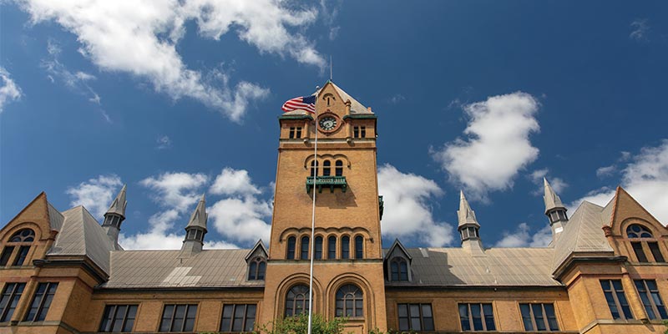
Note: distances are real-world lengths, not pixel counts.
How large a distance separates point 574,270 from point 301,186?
24115 millimetres

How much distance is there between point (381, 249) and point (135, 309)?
22.0m

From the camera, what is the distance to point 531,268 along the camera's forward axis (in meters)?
43.1

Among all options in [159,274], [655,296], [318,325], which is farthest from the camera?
[159,274]

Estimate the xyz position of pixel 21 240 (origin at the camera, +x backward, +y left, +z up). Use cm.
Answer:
(-4075, 2755, -651)

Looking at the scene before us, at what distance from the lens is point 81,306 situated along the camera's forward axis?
128ft

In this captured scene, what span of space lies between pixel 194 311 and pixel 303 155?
1717 cm

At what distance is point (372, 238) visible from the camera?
128 ft

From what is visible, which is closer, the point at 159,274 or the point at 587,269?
the point at 587,269

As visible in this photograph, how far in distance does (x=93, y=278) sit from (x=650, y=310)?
150ft

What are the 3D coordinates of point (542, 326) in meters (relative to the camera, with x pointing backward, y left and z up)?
(-37.94, -17.09, -13.05)

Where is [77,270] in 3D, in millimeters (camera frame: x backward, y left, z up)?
(-38906, 21601, -8676)

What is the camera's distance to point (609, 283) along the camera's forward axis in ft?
119

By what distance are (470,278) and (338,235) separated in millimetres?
12864

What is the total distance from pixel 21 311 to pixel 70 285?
3812 millimetres

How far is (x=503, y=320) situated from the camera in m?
38.2

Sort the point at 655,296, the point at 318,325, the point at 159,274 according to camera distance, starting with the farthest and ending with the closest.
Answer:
the point at 159,274, the point at 655,296, the point at 318,325

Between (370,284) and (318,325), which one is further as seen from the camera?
(370,284)

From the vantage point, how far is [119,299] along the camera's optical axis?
1596 inches

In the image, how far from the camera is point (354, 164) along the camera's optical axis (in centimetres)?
4403

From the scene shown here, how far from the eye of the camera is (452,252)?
47406mm

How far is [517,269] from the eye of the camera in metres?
43.1
